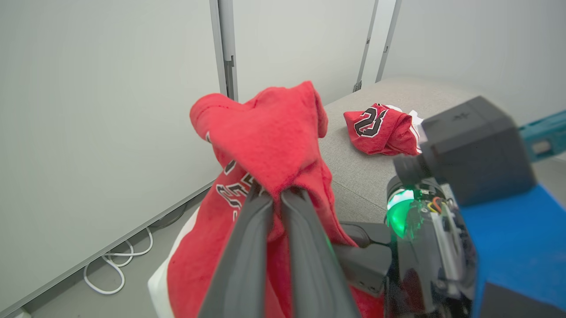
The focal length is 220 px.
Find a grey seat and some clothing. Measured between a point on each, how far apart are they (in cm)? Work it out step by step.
Grey seat: at (362, 171), depth ≈ 44.0 cm
Clothing: at (382, 129), depth ≈ 43.0 cm
Offset in the image plane ≈ 9.2 cm
Depth offset = 44.0 - 43.0 = 1.0 cm
Distance = sqrt(offset in the image plane^2 + depth offset^2) = sqrt(9.2^2 + 1.0^2) = 9.3 cm
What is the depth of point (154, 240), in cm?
68.9
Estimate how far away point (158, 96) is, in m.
0.543
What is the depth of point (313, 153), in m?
0.090
